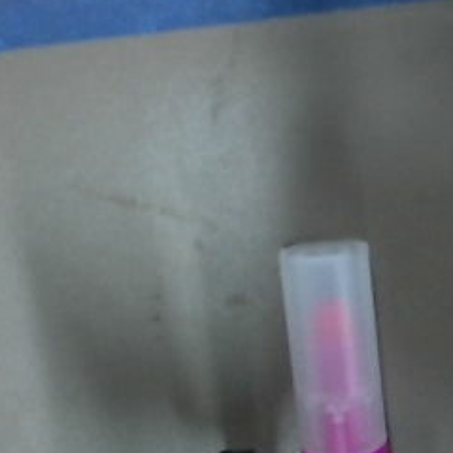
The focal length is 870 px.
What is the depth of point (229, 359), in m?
0.156
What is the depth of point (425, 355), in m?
0.153
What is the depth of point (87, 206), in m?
0.155
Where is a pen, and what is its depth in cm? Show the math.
Position in the image: (323, 274)
Edge pixels: (303, 446), (386, 437)
Apparent span = √((386 - 303)² + (446 - 437)²) = 83 px
Real span ≈ 1.4 cm
Distance = focal length · real span / apparent span = 870 · 1.4 / 83 = 14.7 cm
